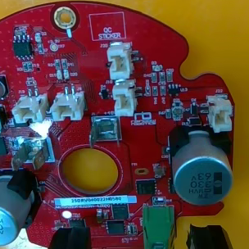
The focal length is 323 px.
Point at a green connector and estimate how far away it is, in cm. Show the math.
Position in the image: (158, 238)
Endpoints: (143, 240), (174, 240)
Span in pixels = 174 - 143 = 31 px
Real span ≈ 1.0 cm
Depth = focal length * real span / span in pixels = 323 * 1.0 / 31 = 10.4 cm
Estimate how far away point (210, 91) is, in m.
0.094
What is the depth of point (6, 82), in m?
0.093
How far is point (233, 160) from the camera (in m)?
0.109
